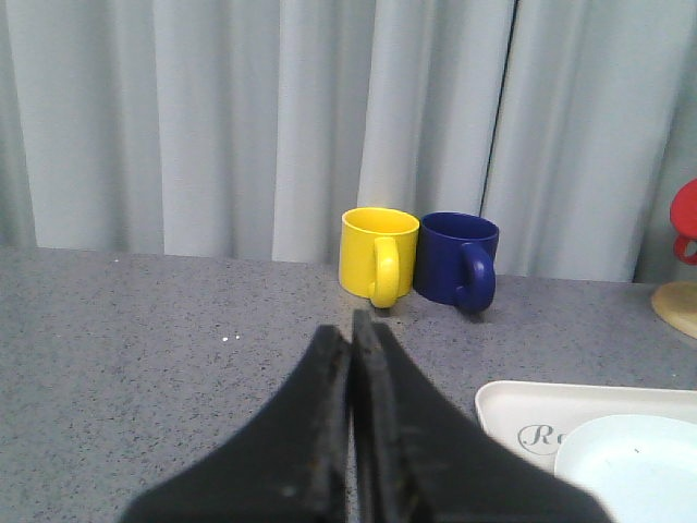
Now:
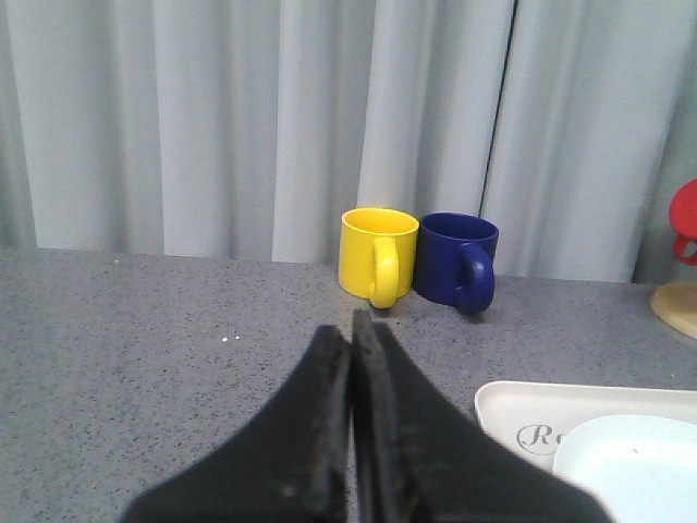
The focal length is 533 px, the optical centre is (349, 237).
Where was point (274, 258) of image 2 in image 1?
[275, 258]
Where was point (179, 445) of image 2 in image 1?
[179, 445]
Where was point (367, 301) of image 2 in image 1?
[368, 300]
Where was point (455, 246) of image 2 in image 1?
[456, 246]
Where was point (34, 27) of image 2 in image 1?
[34, 26]
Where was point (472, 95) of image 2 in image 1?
[472, 94]
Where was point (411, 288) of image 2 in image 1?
[411, 287]
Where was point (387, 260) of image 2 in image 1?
[387, 260]
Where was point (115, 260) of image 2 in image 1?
[115, 260]
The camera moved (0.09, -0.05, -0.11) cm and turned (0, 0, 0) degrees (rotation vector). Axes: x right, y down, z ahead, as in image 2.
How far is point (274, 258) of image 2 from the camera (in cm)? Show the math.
Match in image 1: (275, 258)
Lens distortion: small
With the camera's turn undone = (275, 258) rotated by (0, 0, 0) degrees = (275, 258)
Shift in x = 275 − 274 = 1 px, too small to triangulate
Depth ≈ 68.7 cm
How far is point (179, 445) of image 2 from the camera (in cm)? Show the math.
Match in image 1: (179, 445)
Lens distortion: small
With the camera's turn undone = (179, 445) rotated by (0, 0, 0) degrees = (179, 445)
Shift in x = 179 − 179 = 0 px, too small to triangulate
Depth ≈ 38.1 cm
